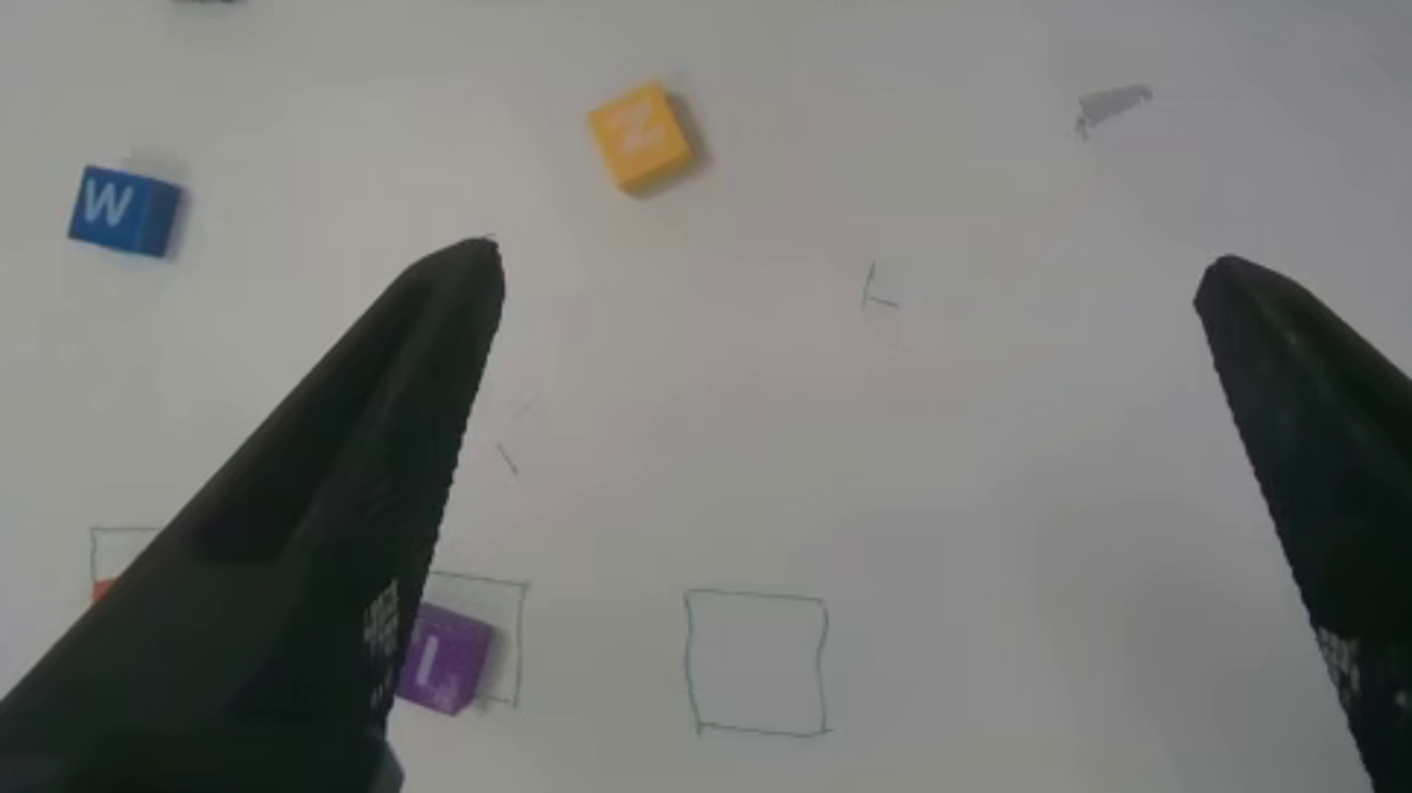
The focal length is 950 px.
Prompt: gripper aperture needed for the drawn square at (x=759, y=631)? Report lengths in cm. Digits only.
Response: 4.7

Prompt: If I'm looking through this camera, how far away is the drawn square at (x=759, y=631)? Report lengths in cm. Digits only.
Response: 33.2

